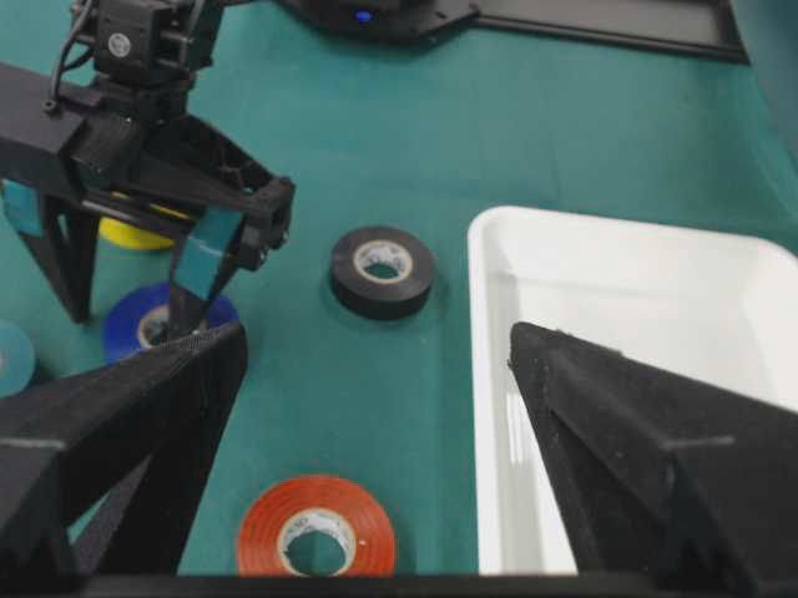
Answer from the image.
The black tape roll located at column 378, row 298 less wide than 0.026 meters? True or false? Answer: False
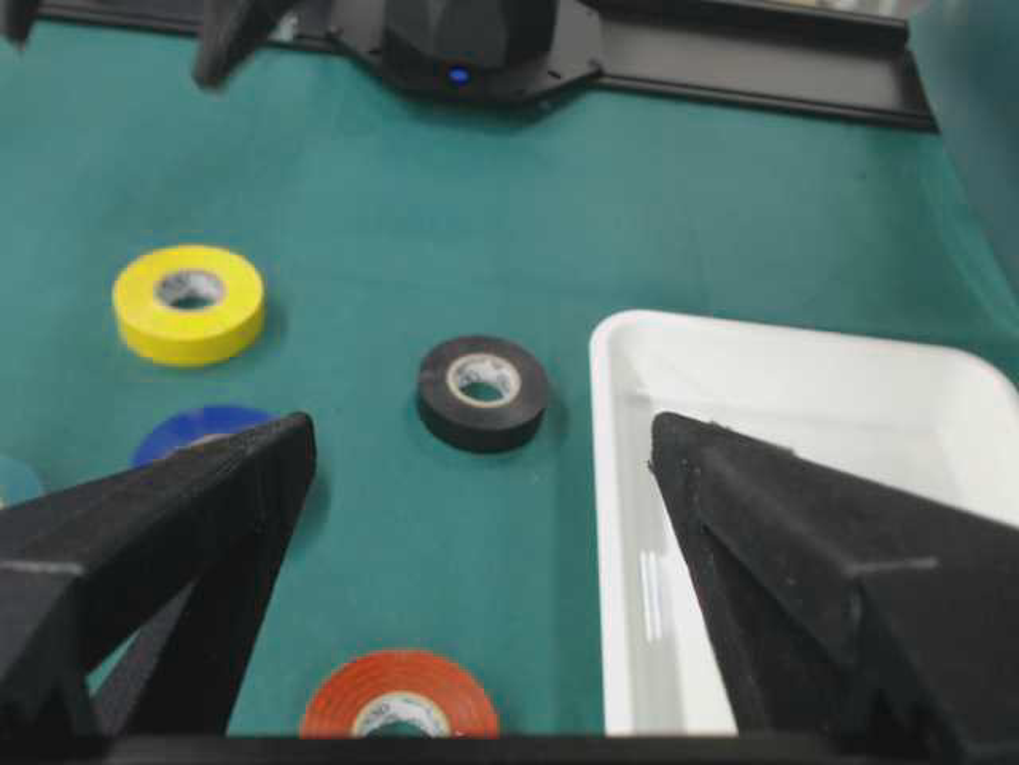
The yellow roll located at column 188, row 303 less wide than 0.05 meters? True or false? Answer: False
